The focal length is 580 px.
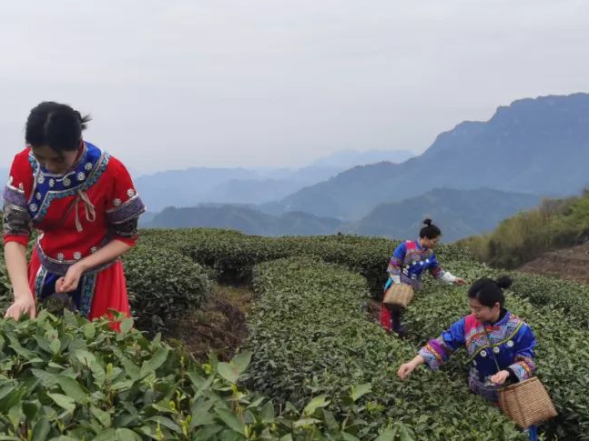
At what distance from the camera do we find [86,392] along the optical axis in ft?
6.56

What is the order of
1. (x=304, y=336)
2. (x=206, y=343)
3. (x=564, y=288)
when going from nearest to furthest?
(x=304, y=336) → (x=206, y=343) → (x=564, y=288)

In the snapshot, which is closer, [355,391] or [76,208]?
[355,391]

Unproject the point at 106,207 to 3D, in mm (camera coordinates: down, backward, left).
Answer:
(-66, -3307, 1071)

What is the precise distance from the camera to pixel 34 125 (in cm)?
284

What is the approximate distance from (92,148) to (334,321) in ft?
11.1

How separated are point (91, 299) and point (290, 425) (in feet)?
6.49

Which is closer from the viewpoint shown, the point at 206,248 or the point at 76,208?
the point at 76,208

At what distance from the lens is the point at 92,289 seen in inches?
135

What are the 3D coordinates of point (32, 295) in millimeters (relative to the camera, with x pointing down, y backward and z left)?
(389, -2959, 1350)

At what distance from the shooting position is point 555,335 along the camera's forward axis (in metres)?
6.21

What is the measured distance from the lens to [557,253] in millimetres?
23308

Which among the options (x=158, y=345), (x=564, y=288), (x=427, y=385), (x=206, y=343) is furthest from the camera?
(x=564, y=288)

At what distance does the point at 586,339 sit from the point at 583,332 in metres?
0.62

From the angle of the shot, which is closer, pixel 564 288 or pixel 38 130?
pixel 38 130

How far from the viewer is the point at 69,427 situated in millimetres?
1799

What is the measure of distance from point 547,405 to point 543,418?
0.10 m

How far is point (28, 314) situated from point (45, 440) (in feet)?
3.96

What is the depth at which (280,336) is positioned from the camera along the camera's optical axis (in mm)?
5310

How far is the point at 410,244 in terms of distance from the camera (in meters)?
7.69

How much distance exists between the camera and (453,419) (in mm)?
3442

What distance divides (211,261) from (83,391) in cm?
1090

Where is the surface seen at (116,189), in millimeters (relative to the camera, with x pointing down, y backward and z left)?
(-168, -3292, 1007)
